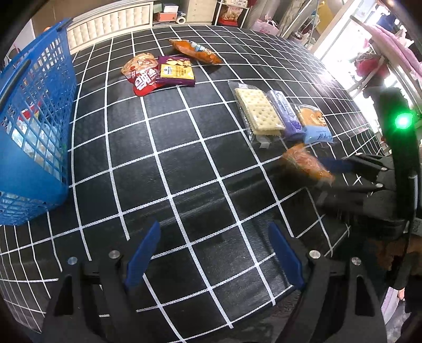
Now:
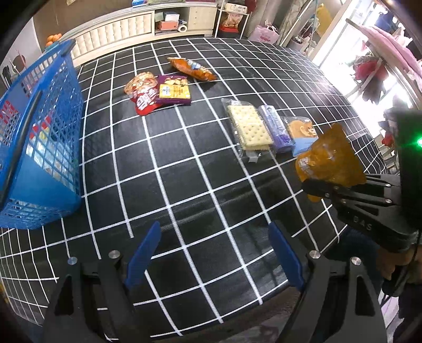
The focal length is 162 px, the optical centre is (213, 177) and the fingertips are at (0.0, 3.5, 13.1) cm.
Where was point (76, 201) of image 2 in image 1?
[62, 191]
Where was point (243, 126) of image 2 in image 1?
[253, 109]
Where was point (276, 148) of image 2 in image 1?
[288, 134]
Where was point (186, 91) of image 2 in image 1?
[190, 72]
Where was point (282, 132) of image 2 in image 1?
[293, 118]
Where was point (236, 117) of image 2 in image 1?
[245, 100]
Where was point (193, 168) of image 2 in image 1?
[199, 153]
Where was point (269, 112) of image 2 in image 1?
[279, 97]
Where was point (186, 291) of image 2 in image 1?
[193, 295]
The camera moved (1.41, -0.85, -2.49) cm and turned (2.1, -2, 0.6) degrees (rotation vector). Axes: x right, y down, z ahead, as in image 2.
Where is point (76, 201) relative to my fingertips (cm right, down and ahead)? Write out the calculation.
Same point in image 1: (62, 191)
Lens distortion: too large to triangulate
Depth: about 14.0 cm
Right of the camera: about -16.4 cm
Down from the camera: about 2.9 cm
Offset = (right, down, depth) - fingertips = (-16.4, 2.9, 14.0) - (0.0, 3.5, 13.1) = (-16.4, -0.6, 0.9) cm
Between the fingers? no
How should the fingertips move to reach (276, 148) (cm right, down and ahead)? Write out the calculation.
Same point in image 1: (288, 134)
Lens distortion: too large to triangulate
Depth: about 21.2 cm
Right of the camera: about 8.9 cm
Down from the camera: about -4.0 cm
Offset = (right, down, depth) - fingertips = (8.9, -4.0, 21.2) - (0.0, 3.5, 13.1) = (8.9, -7.5, 8.1) cm
Between the fingers? no
